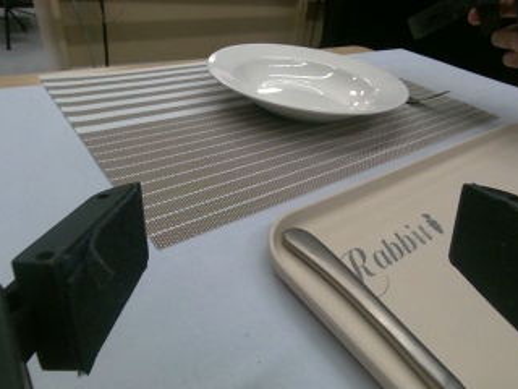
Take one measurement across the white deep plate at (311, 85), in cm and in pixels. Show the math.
Actual span: about 19.7 cm
Edge pixels: (207, 64), (401, 103)
Span in pixels = sqrt((401 - 207)^2 + (103 - 64)^2) = 198 px
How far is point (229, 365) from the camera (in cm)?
14.8
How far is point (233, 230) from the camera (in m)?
0.21
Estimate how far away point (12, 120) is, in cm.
29.1
